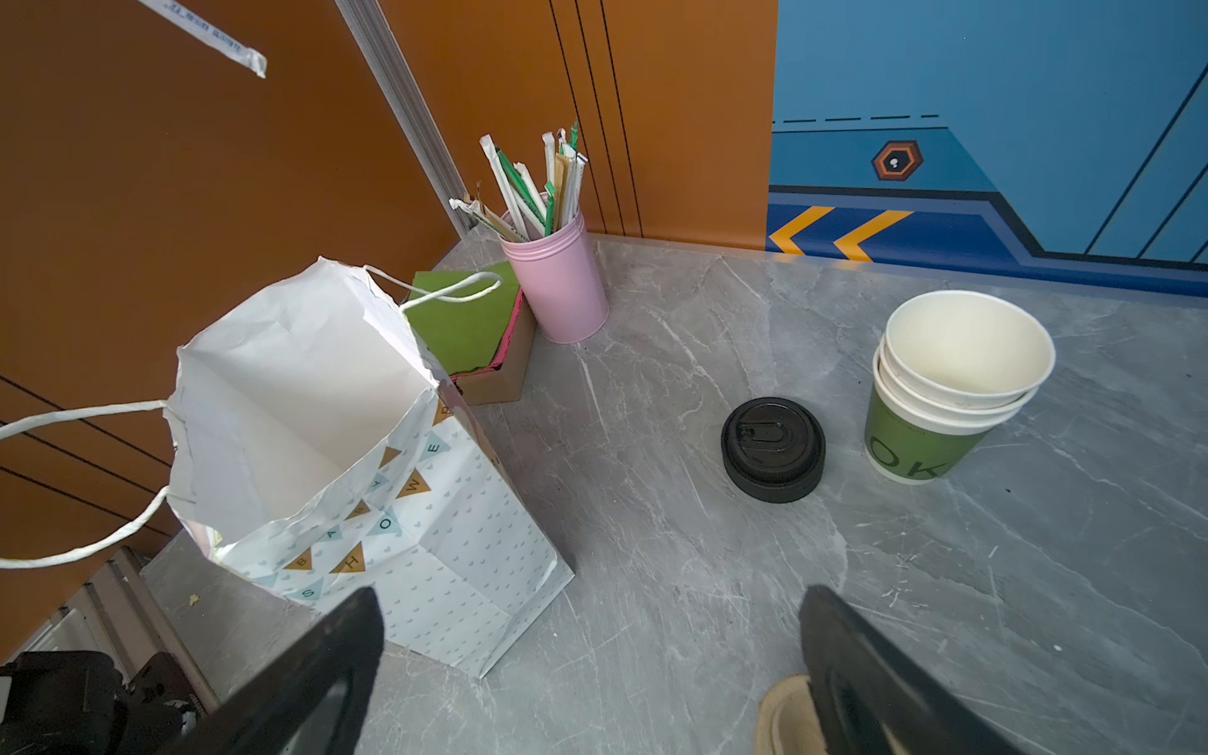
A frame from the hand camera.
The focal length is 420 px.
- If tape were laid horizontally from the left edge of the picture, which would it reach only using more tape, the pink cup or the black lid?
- the black lid
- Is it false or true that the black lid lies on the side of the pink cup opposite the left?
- true
